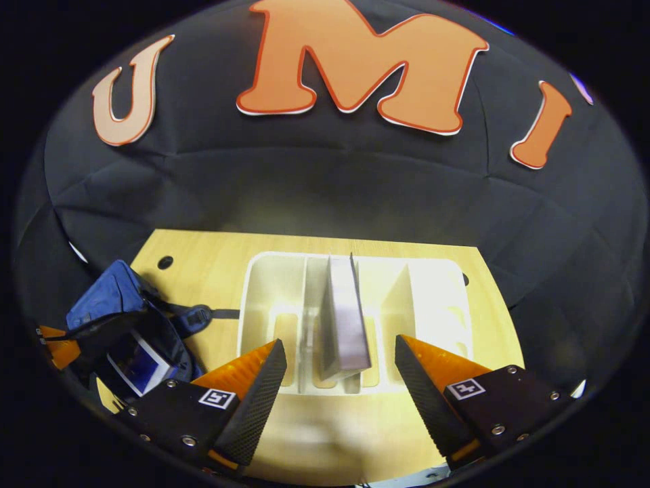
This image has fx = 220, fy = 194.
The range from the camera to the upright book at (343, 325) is 7.0 inches.
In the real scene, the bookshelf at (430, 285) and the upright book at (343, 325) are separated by 7.5 inches, point to point.
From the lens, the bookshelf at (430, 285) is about 11.8 inches away.
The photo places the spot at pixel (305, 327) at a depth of 15.6 inches.
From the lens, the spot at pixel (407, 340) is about 4.9 inches away.
